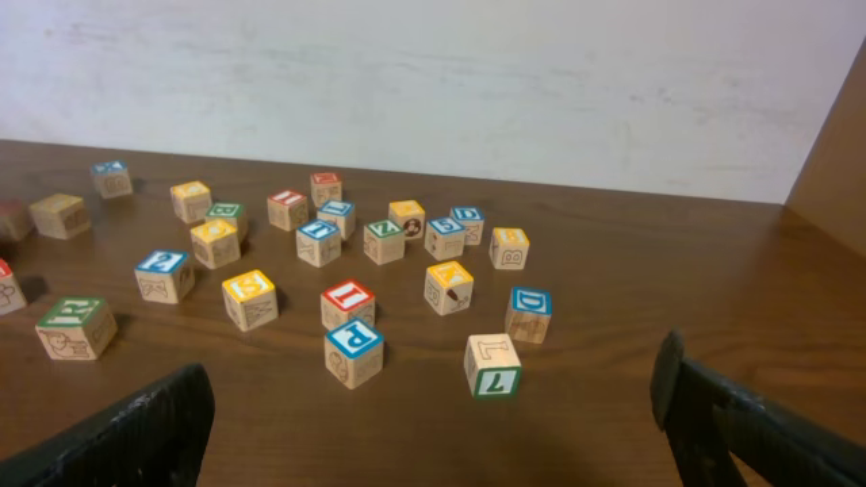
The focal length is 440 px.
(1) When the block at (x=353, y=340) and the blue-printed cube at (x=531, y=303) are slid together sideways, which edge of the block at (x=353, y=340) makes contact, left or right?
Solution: right
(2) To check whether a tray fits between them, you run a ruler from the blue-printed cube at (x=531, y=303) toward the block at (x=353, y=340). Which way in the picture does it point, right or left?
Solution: left
